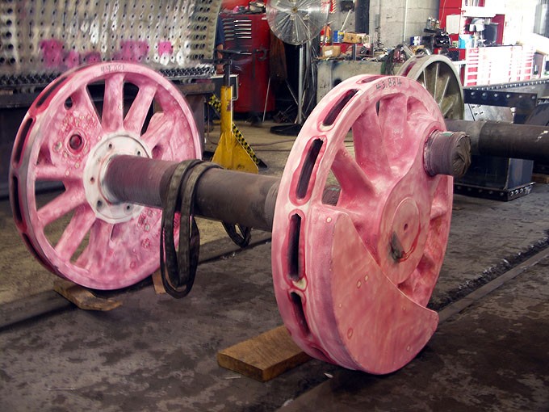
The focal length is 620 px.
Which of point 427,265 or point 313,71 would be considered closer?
point 427,265

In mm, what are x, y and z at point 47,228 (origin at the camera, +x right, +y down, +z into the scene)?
(-1409, 138, 3822)

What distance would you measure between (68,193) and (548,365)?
1967 millimetres

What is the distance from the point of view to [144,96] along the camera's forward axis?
2.79m

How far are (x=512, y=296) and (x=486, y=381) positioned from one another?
82cm

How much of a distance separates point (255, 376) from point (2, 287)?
1481 millimetres

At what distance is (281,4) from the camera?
6.80m

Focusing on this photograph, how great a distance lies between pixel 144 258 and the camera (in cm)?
285

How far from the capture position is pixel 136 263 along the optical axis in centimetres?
283

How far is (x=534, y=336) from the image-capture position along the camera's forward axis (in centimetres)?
238

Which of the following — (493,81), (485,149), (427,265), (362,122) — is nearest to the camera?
(362,122)

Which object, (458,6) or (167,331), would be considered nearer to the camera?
(167,331)

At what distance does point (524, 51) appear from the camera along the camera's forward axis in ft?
24.0

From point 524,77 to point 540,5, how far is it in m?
2.91

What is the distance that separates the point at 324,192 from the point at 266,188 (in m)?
0.21

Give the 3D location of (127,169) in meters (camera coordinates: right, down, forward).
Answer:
(-0.60, -0.15, 2.53)

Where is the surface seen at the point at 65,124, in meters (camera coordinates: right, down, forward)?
(-0.85, -0.33, 2.52)

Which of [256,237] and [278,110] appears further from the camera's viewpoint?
[278,110]

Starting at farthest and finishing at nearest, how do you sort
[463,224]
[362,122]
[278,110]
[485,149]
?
1. [278,110]
2. [463,224]
3. [485,149]
4. [362,122]

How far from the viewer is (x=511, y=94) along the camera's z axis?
170 inches

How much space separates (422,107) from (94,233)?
1474 mm

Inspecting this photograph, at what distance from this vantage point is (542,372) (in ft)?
6.93

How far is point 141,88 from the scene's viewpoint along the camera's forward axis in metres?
2.81
